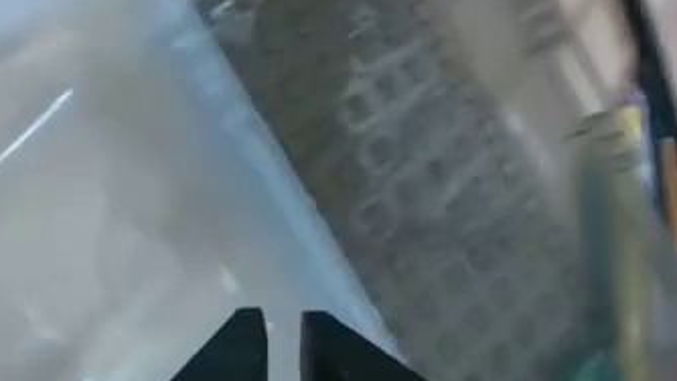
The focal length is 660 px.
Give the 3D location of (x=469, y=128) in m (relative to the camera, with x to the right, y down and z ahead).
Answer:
(0.048, -0.023, 0.262)

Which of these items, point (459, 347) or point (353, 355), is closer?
point (353, 355)

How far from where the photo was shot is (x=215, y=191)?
189mm

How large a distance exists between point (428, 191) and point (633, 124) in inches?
5.86

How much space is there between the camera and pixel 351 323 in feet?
0.67

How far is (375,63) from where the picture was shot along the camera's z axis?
238mm

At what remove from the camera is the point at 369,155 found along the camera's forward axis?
226 mm

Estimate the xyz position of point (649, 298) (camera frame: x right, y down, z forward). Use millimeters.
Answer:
(133, 48, 310)

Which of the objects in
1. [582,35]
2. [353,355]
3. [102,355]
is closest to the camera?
[353,355]

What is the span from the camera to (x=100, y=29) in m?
0.18

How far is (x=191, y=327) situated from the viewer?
17.5 cm

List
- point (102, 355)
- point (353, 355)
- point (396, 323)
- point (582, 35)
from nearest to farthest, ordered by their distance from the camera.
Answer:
1. point (353, 355)
2. point (102, 355)
3. point (396, 323)
4. point (582, 35)

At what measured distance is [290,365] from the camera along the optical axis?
192mm

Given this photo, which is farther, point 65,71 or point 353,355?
point 65,71

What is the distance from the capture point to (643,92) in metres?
0.35

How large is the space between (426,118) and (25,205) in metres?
0.15

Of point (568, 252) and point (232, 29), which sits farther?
point (568, 252)

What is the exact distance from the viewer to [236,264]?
7.39 inches

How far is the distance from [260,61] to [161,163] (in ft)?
0.16

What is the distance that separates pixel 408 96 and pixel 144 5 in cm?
10.0

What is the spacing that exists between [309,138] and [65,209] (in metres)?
0.08

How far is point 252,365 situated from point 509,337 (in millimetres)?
183

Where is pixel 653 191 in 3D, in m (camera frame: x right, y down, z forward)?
(0.146, 0.001, 0.338)
